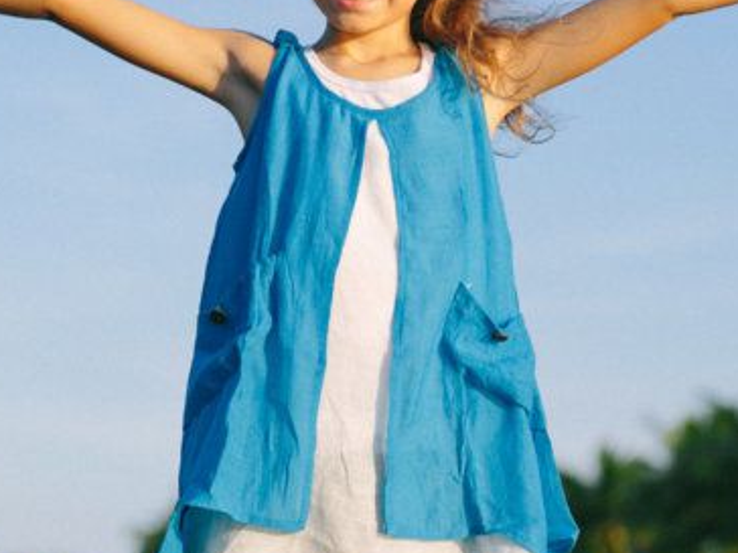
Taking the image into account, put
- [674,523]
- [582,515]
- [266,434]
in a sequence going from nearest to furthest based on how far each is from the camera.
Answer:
[266,434] < [674,523] < [582,515]

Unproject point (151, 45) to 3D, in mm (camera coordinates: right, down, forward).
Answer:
(-300, -318, 2771)

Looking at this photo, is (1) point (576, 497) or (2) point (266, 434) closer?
(2) point (266, 434)

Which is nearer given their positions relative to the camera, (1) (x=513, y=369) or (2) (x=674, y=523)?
(1) (x=513, y=369)

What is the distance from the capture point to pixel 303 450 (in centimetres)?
241

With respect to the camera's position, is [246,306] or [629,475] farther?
[629,475]

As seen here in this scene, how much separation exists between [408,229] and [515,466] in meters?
0.32

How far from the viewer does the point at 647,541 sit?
65117 millimetres

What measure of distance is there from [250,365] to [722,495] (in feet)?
172

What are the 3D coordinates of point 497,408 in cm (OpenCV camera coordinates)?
(16, 16, 252)

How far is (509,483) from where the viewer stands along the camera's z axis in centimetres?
248

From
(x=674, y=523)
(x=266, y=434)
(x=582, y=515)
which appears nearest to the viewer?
(x=266, y=434)

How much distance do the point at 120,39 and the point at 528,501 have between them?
86cm

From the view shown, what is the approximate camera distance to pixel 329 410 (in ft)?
8.09

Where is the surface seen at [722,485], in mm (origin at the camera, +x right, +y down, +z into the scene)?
(9325, 5490, 53702)

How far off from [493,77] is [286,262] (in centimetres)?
50

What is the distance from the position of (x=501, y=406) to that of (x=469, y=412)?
2.3 inches

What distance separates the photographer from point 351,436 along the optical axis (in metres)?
2.46

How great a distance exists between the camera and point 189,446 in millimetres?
2462

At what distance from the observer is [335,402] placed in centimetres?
247

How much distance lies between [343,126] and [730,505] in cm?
5158

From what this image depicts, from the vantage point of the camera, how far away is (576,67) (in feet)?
9.36

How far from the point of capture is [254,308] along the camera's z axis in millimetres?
2440
